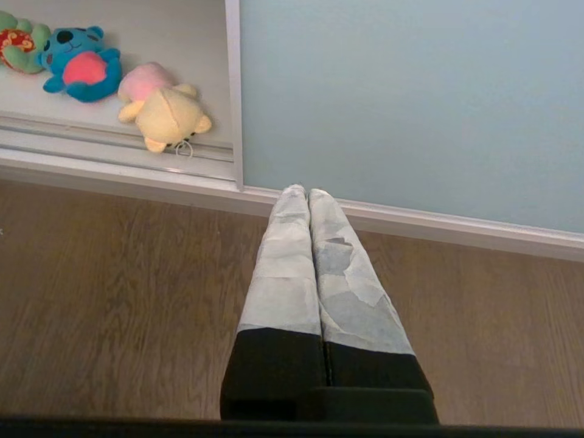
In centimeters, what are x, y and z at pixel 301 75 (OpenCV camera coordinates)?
(1.0, -17.0, 46.5)

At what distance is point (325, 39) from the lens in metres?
0.416

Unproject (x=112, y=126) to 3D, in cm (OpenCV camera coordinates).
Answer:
(-35.2, -18.1, 74.6)

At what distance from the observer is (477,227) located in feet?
2.433

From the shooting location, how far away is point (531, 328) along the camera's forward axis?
75.4 cm

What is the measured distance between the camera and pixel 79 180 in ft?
2.441

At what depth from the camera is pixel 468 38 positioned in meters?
0.402

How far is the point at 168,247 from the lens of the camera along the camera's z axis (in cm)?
73.7

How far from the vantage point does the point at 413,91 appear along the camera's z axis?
474 millimetres

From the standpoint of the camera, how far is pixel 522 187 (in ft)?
2.085

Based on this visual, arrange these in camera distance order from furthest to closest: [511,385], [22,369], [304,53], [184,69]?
[184,69], [511,385], [22,369], [304,53]

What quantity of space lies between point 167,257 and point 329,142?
1.236 feet

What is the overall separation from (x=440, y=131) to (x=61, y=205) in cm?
69.4

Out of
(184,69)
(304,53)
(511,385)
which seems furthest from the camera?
(184,69)

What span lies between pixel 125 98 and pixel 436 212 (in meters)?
0.620

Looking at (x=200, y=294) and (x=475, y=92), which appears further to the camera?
(x=200, y=294)

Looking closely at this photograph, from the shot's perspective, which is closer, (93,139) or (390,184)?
(390,184)

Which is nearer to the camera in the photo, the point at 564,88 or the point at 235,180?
the point at 564,88

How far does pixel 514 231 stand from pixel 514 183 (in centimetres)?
15.6

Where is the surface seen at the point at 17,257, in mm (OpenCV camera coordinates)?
(-510, 72, 694)

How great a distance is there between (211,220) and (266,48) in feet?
1.348

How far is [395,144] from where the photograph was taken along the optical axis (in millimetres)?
563

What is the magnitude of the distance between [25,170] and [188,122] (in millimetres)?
346
